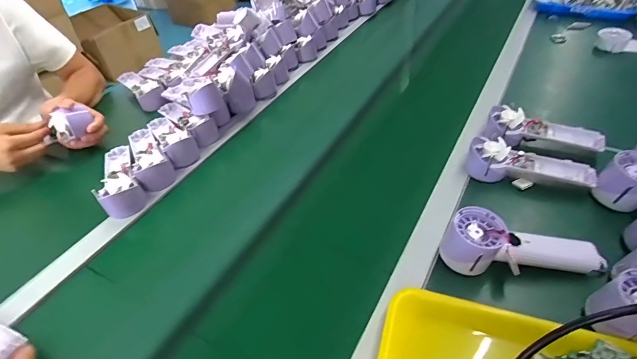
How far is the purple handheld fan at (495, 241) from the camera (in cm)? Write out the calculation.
Edges: (439, 257), (604, 258)
Physical size ≈ 20.4 cm
Size in the image = √((604 − 439)² + (258 − 257)²) = 165 px
Focal length ≈ 370 px
Distance from the camera = focal length × physical size / size in the image = 370 × 20.4 / 165 = 45.7 cm
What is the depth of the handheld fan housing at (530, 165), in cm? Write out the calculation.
Edges: (464, 164), (596, 172)
Physical size ≈ 20.8 cm
Size in the image = √((596 − 464)² + (172 − 164)²) = 132 px
Distance from the camera = focal length × physical size / size in the image = 370 × 20.8 / 132 = 58.3 cm
